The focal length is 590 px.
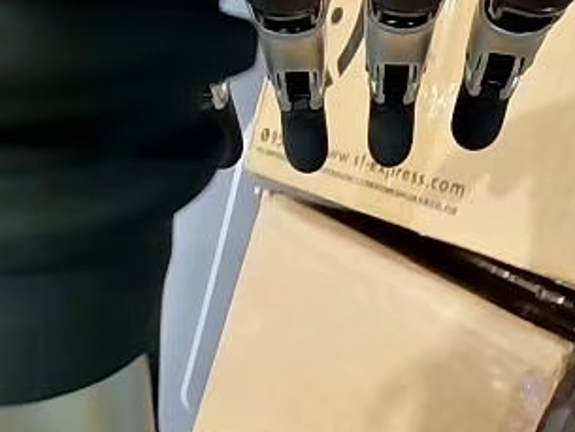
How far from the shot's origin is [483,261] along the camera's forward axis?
10.10 inches

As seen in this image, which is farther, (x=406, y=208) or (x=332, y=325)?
(x=332, y=325)

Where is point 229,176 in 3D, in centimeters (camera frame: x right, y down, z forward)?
(-3.8, -2.6, 41.7)

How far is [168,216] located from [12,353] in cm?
2.0

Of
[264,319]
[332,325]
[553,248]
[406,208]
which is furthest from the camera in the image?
[264,319]

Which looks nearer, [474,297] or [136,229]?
[136,229]

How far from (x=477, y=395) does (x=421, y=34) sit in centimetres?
17.9

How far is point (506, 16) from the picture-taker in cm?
12.0

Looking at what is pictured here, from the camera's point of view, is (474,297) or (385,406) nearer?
(474,297)

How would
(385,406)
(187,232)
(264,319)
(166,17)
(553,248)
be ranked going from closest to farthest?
(166,17)
(553,248)
(385,406)
(264,319)
(187,232)

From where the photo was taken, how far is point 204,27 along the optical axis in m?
0.059

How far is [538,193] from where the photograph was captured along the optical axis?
0.213 metres

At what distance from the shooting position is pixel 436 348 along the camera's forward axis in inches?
10.85

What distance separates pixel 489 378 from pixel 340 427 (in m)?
0.095

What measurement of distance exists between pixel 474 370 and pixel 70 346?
0.232 metres

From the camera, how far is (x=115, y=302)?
63mm

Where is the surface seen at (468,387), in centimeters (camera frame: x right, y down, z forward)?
(8.3, 7.9, 26.2)

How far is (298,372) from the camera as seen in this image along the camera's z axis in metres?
0.340

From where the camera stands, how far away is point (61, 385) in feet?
0.212

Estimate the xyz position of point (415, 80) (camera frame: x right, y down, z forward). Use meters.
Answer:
(0.034, -0.035, 0.156)

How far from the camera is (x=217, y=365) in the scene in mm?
397

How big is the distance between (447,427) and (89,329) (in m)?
0.242
